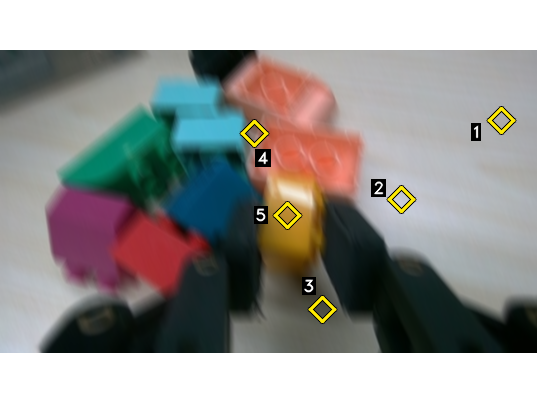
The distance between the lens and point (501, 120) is 158mm.
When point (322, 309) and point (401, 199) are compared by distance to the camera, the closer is point (322, 309).
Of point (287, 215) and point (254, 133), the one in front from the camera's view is point (287, 215).
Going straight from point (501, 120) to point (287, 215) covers 155mm.
